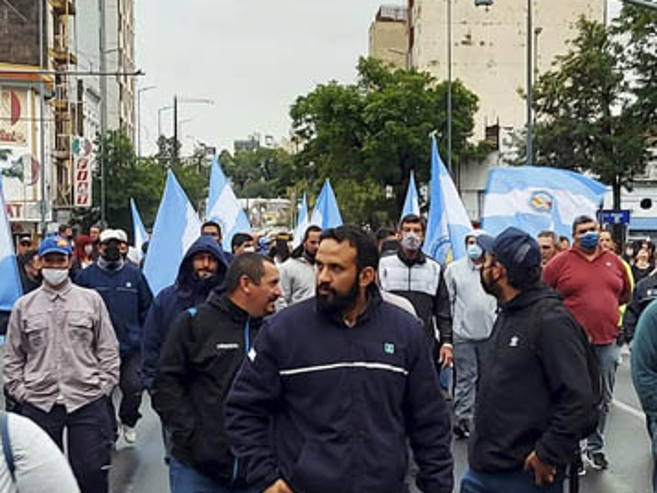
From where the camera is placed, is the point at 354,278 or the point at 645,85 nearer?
the point at 354,278

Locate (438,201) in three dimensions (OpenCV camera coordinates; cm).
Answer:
(123, -50, 1722)

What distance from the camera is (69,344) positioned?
8.74 m

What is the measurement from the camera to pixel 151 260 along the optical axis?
15.9 metres

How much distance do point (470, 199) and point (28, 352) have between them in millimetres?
66454

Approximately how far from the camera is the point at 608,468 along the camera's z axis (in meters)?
12.2

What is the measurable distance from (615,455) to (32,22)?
66.5 metres

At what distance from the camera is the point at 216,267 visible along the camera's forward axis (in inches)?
293

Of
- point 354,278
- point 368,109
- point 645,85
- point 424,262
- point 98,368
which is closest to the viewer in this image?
point 354,278

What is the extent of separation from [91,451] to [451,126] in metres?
59.7

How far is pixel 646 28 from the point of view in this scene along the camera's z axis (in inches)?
2044

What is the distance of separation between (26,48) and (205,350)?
71.4 m

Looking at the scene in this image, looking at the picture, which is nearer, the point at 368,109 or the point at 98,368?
the point at 98,368

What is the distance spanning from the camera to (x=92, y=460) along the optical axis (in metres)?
8.66

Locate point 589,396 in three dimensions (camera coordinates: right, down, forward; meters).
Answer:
(1.01, 0.58, 5.93)

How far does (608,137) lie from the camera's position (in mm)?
58012

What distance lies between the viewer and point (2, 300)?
34.6ft

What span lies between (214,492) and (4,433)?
2.74 metres

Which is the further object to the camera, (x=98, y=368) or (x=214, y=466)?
(x=98, y=368)

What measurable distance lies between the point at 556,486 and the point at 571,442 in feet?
0.92

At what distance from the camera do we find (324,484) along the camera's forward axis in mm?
5074

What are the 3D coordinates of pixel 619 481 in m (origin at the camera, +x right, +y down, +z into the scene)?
(2.20, 1.77, 11.55)

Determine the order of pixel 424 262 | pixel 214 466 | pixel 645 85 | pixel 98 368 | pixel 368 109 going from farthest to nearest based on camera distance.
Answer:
pixel 368 109, pixel 645 85, pixel 424 262, pixel 98 368, pixel 214 466
